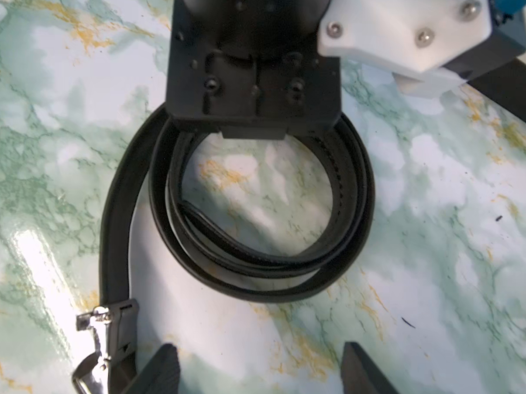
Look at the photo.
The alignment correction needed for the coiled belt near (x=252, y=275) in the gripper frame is 0.001 m left and 0.026 m down.
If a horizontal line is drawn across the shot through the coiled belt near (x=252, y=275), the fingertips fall below it.
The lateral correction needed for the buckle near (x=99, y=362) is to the left.
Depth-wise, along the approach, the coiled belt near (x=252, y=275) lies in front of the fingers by 0.068 m.
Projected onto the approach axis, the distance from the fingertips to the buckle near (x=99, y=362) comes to 0.034 m.
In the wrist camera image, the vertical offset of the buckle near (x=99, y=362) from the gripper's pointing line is 0.051 m down.
